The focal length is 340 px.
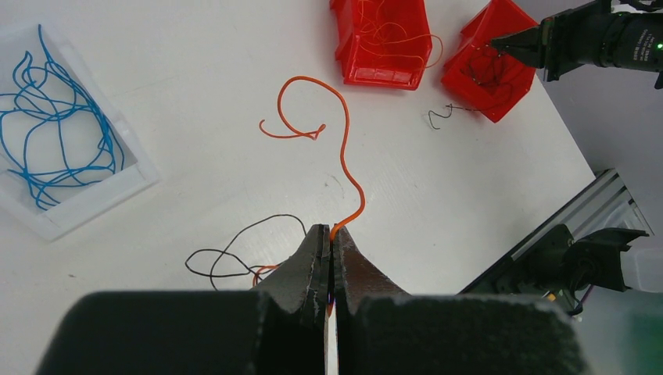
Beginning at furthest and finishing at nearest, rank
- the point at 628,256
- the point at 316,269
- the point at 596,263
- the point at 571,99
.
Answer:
the point at 571,99, the point at 596,263, the point at 628,256, the point at 316,269

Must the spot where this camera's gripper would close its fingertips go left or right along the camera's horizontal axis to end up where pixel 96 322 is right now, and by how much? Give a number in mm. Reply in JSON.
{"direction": "left", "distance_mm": 21}

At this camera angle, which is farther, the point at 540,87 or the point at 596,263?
the point at 540,87

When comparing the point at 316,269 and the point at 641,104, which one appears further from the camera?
the point at 641,104

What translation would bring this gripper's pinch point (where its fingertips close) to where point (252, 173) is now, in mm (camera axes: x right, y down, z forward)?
(-106, -41, 288)

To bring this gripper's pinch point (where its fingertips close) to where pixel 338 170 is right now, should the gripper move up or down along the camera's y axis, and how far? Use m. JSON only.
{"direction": "up", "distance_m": 0.046}

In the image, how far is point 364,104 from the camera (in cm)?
51.4

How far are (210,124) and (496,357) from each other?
451 mm

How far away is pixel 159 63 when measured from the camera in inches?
16.84

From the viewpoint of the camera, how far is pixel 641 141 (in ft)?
2.028

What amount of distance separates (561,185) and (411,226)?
1.088 ft

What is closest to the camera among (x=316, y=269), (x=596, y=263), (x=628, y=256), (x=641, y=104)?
(x=316, y=269)

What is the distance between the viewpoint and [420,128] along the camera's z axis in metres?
0.537

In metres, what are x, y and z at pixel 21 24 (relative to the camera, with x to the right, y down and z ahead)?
(-0.295, -0.155, 0.314)

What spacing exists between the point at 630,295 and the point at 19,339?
35.46 inches

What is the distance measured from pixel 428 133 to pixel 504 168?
155 mm

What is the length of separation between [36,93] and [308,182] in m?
0.321

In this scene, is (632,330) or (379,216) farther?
(632,330)

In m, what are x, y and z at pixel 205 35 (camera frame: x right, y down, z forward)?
(-0.178, -0.209, 0.456)

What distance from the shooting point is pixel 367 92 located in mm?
520

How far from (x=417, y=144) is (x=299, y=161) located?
0.193 m

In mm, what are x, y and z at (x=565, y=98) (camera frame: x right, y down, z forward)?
(468, -188, 685)

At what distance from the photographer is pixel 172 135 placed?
16.35 inches

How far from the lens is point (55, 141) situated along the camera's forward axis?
1.214ft

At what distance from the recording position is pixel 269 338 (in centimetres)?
3.5

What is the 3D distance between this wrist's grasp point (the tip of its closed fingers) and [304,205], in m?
0.304

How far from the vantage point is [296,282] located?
83 millimetres
